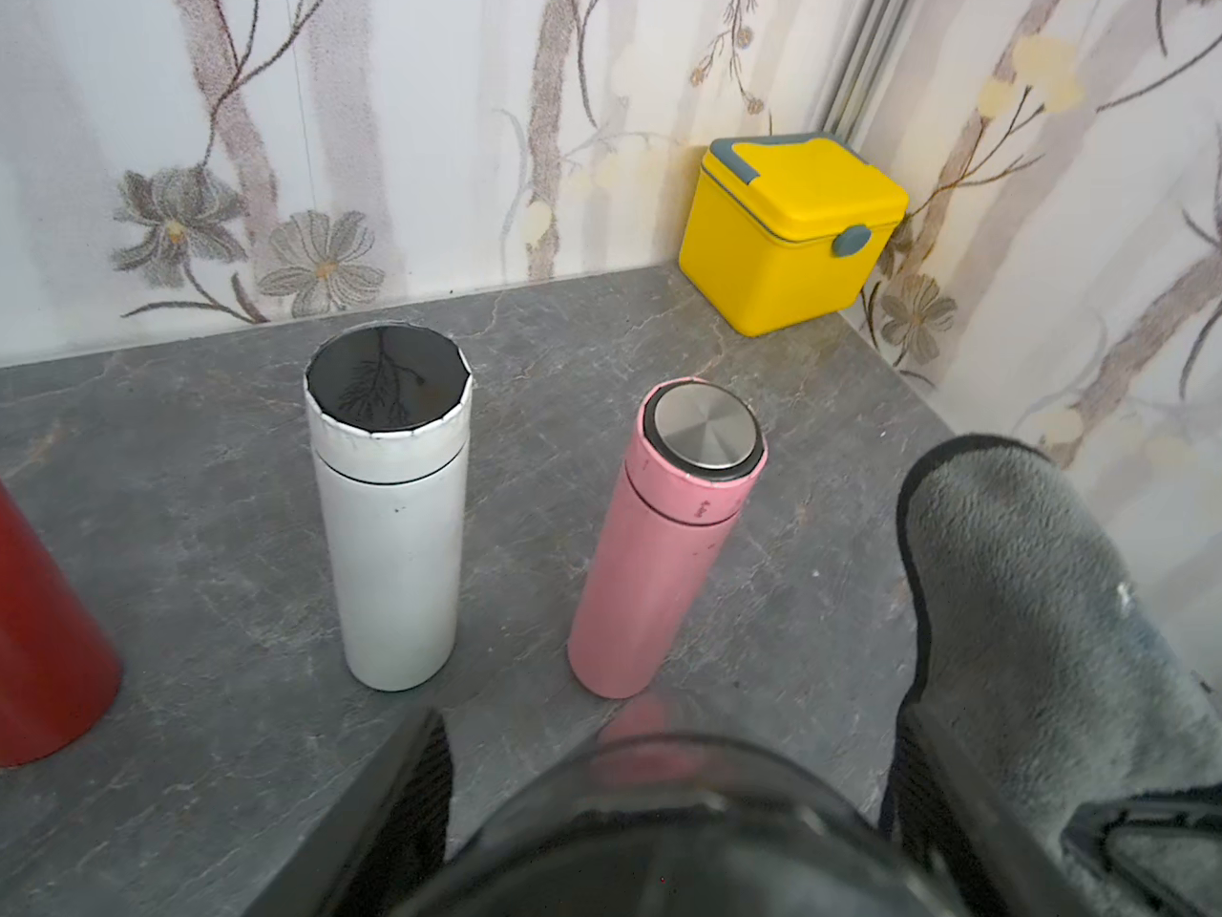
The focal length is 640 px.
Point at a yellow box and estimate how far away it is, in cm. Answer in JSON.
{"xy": [793, 213], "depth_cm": 63.9}
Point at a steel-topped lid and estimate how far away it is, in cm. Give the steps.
Position in the image: (698, 420)
Opposite edges: (646, 403), (762, 455)
Size in the image = sqrt((762 - 646)**2 + (455 - 403)**2) = 127 px
Real size ~ 5.8 cm
Distance = focal length * real size / size in the image = 640 * 5.8 / 127 = 29.2 cm
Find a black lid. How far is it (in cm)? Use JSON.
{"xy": [387, 376], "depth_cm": 26.3}
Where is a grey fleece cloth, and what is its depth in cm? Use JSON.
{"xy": [1061, 691], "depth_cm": 18.1}
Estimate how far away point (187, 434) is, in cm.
46.4
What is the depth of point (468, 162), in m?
0.604
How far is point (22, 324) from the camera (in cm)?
48.0
